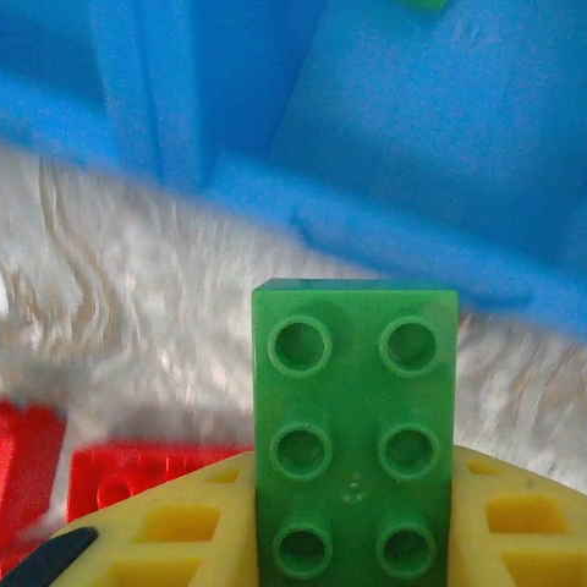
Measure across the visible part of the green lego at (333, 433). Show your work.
Actual size ≈ 3.1 cm
Opposite edges: (256, 433), (451, 433)
Size in pixels = 451 - 256 = 195 px
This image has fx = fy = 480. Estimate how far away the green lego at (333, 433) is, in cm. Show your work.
Depth = focal length · actual size / size in pixels = 480 · 3.1 / 195 = 7.6 cm
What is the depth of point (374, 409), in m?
0.073
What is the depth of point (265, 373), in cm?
7.4
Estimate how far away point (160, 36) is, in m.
0.104
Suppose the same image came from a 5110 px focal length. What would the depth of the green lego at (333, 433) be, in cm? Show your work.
Depth = focal length · actual size / size in pixels = 5110 · 3.1 / 195 = 81.2 cm
